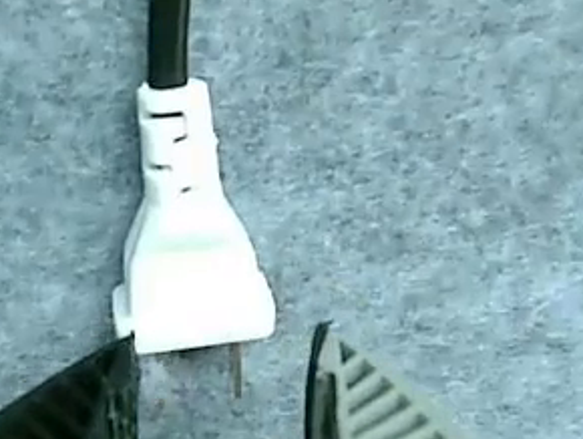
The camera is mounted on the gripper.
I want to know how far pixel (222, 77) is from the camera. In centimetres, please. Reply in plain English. 12.5 centimetres or so.
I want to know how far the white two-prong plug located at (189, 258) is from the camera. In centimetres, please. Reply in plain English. 13.3 centimetres or so.
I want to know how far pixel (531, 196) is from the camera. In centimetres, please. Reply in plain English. 14.7 centimetres or so.
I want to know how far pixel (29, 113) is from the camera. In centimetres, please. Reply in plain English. 12.1 centimetres or so.
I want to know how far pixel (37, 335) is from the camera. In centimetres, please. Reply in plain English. 13.9 centimetres or so.
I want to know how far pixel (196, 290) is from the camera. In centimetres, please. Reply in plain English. 13.5 centimetres or so.
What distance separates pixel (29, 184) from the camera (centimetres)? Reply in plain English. 12.6 centimetres from the camera.
